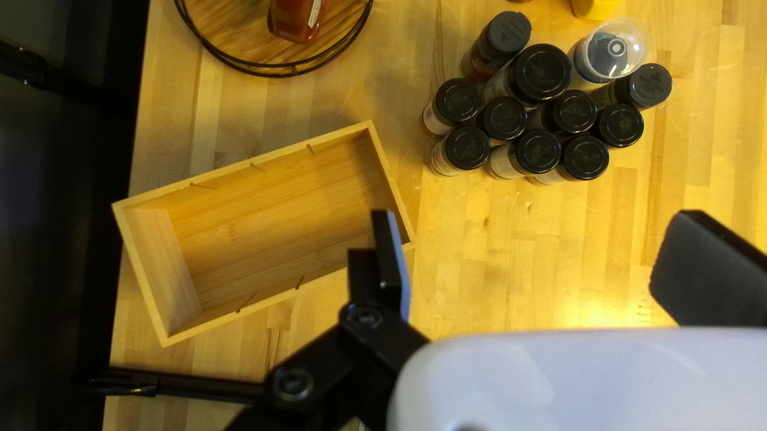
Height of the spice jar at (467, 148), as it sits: 116 mm.
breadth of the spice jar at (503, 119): 42 mm.
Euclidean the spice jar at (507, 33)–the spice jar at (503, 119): 84 mm.
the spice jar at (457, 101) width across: 42 mm.
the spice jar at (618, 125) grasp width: 44 mm.
